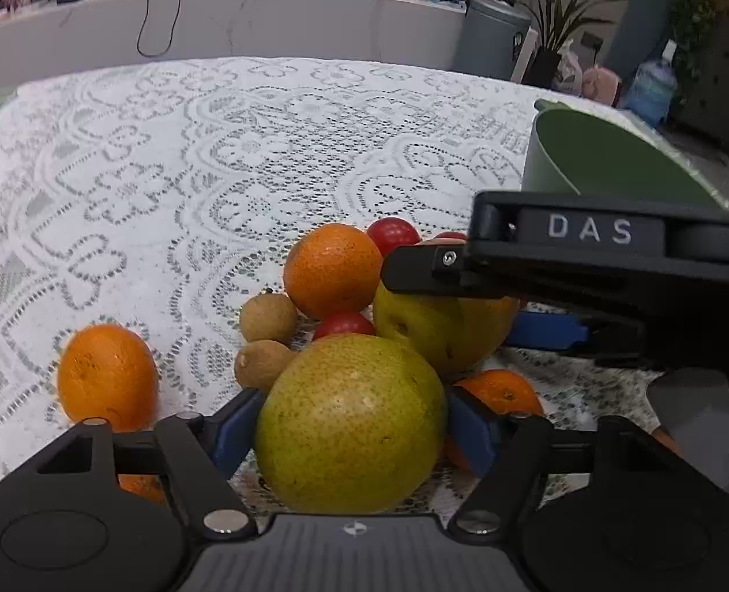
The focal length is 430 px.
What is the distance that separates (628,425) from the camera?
87 millimetres

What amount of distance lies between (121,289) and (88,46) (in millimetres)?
1602

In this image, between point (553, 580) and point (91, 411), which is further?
point (91, 411)

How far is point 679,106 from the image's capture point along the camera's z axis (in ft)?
6.579

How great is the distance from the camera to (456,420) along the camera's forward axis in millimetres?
127

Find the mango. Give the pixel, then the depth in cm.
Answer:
(439, 324), 16.6 cm

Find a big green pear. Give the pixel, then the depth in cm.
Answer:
(352, 421), 11.4 cm

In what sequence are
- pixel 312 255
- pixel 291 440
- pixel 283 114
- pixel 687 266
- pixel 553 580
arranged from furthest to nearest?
pixel 283 114 → pixel 312 255 → pixel 291 440 → pixel 687 266 → pixel 553 580

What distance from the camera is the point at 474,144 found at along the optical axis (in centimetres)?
37.9

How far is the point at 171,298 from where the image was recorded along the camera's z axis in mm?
208

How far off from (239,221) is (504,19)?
156.2 cm

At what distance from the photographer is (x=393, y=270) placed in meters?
0.156

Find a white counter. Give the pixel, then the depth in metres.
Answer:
(236, 23), 1.307 metres

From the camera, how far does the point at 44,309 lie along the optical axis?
18.4cm

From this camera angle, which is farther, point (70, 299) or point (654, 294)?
point (70, 299)

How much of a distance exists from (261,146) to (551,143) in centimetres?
21.7

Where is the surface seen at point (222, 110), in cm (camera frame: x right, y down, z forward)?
(-12.5, -16.4, 34.3)

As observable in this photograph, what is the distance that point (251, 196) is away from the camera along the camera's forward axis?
0.270 metres

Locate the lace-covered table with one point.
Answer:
[177, 168]

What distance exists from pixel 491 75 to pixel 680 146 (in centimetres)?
159.3

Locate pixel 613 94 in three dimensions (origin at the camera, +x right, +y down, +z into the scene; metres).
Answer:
(1.332, -1.066, 1.832)
